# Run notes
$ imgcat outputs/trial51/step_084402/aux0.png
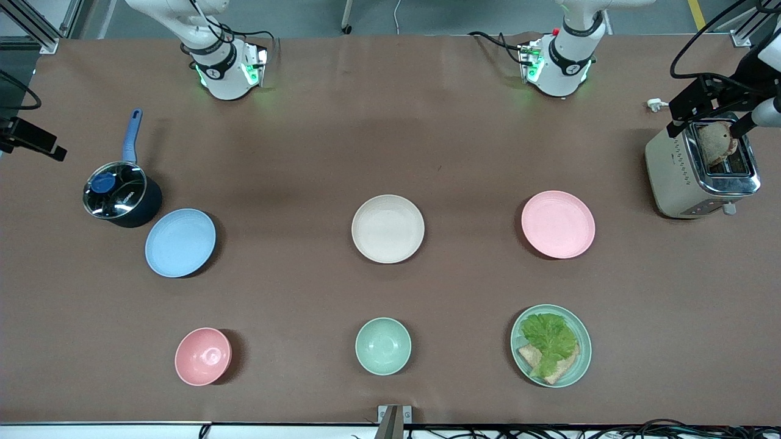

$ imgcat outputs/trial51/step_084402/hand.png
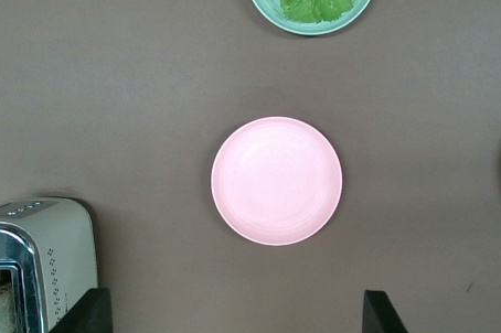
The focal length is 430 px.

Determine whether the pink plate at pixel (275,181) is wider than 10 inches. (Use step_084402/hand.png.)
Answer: No.
